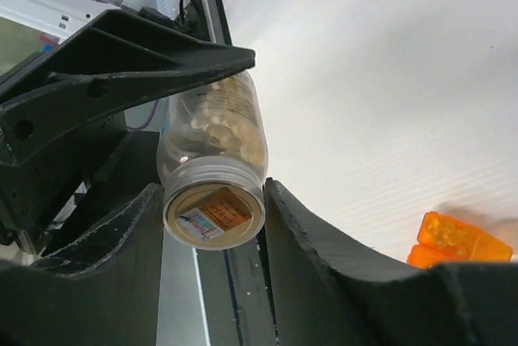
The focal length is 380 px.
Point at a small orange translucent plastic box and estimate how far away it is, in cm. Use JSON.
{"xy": [446, 238], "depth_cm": 29.6}
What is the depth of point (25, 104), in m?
0.128
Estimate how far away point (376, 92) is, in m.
0.375
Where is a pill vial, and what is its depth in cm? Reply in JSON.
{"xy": [212, 147], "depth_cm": 15.0}
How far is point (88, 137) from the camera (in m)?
0.194
